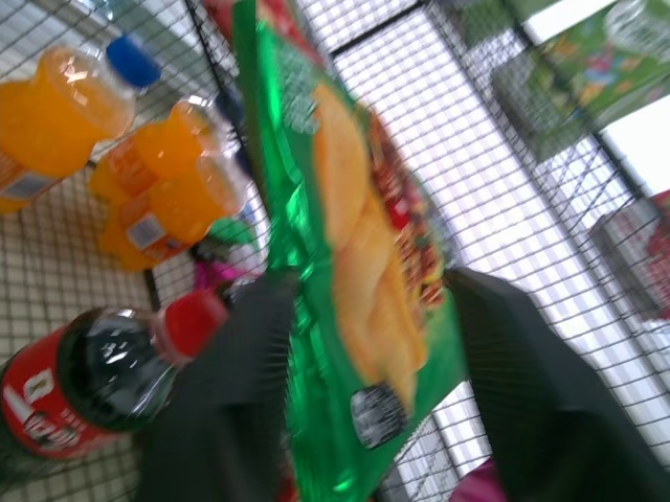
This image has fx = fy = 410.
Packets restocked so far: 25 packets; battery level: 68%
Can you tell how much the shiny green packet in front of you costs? No, I can't tell its price from this photo.
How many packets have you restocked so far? I have restocked 25 packets so far.
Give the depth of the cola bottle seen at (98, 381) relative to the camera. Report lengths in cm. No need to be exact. 17 centimeters.
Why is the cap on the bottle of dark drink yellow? It isn't yellow; that cap is red.
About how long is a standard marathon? About 42.2 kilometres
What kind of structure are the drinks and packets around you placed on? They are on what looks like white wire mesh shelving or racks.
